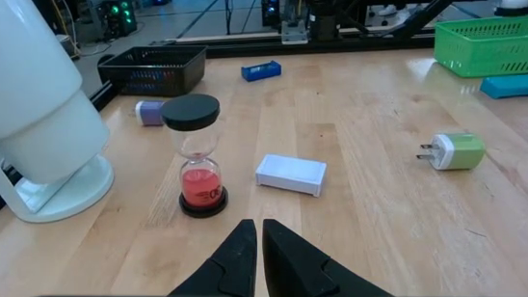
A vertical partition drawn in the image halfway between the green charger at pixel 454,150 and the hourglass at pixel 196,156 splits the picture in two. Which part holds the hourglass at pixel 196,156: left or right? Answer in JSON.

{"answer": "left"}

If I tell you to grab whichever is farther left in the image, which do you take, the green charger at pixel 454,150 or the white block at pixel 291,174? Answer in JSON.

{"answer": "the white block"}

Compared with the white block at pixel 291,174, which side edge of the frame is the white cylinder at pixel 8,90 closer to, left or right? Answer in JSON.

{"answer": "left"}

